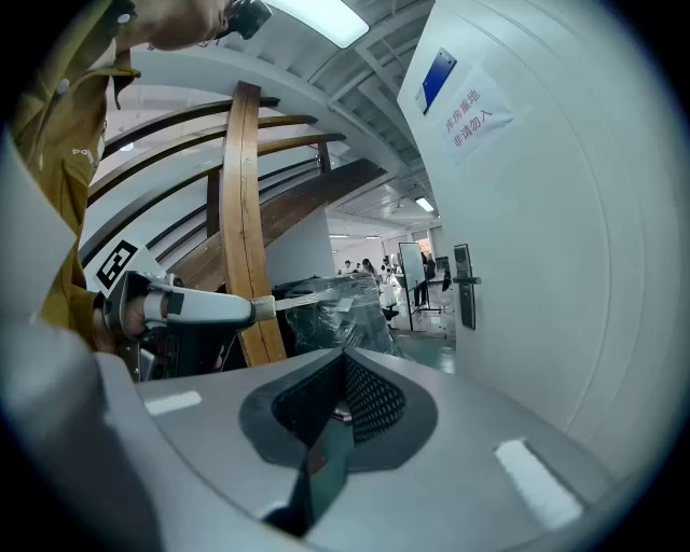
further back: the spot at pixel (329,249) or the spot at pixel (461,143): spot at pixel (329,249)
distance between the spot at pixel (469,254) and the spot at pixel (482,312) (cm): 21.6
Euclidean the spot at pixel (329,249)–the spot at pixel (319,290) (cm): 194.7
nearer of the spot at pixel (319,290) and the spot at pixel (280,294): spot at pixel (319,290)
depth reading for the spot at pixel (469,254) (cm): 51.9
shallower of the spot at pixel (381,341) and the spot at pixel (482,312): spot at pixel (482,312)
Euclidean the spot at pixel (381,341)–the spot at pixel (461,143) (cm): 133.9
